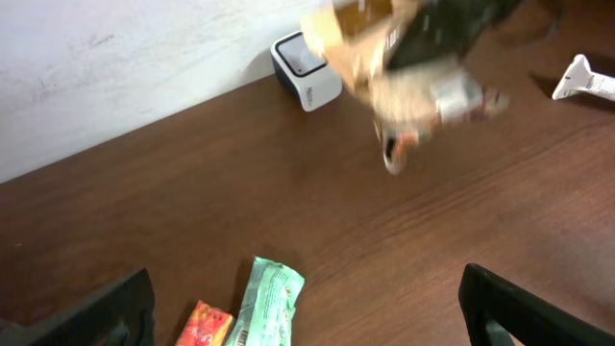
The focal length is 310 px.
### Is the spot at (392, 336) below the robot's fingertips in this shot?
Yes.

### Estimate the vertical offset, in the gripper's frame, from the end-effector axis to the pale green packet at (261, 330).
Shift 9.3 in down.

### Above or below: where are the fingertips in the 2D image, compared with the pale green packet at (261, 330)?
In the 2D image, the fingertips are above the pale green packet at (261, 330).

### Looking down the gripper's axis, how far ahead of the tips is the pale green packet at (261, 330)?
Close to 6.4 in.

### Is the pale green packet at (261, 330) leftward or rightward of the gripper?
I'm going with left.

